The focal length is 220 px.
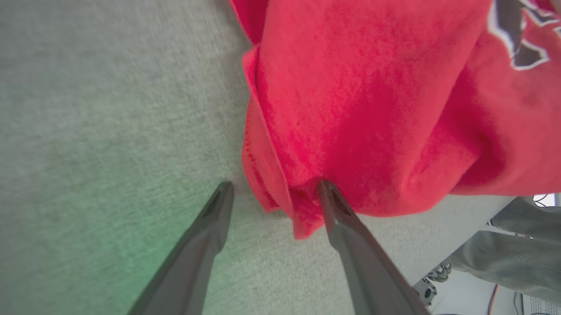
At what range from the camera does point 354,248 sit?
6.6 cm

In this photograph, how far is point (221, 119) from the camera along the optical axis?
100 mm

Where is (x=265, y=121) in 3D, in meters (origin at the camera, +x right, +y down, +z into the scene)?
(-0.006, -0.012, 0.087)

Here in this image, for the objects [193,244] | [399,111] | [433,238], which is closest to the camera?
[193,244]

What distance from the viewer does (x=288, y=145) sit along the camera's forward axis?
9.2cm

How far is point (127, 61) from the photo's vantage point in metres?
0.09

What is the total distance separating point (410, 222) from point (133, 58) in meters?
0.19

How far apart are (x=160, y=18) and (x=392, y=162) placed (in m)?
0.12

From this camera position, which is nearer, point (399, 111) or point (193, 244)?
point (193, 244)

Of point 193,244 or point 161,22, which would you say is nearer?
point 193,244

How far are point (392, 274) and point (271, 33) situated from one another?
86mm

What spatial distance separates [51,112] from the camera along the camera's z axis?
0.256 ft

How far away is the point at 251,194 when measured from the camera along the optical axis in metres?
0.11

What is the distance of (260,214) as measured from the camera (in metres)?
0.11

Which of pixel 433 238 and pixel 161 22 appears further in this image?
pixel 433 238

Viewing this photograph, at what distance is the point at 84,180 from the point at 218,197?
53mm

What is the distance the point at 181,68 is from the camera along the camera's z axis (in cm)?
9.3

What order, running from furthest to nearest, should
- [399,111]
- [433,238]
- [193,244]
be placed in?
[433,238]
[399,111]
[193,244]

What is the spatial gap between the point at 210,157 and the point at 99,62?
2.28 inches

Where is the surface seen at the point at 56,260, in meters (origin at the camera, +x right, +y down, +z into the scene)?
(-0.090, 0.044, 0.081)

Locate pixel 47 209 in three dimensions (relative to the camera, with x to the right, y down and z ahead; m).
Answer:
(-0.091, 0.023, 0.079)

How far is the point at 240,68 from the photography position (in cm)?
10.1

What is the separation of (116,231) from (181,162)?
0.04 meters
